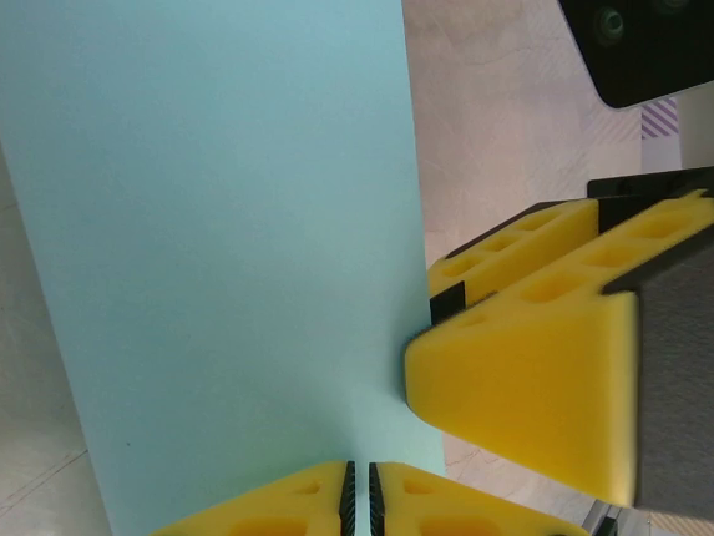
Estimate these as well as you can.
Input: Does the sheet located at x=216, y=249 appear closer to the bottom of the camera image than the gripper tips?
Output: no
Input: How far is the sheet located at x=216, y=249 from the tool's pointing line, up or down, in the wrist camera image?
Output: 1.7 inches up
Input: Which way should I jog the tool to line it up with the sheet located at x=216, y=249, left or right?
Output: left
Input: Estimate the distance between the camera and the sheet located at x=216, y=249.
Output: about 3.3 inches
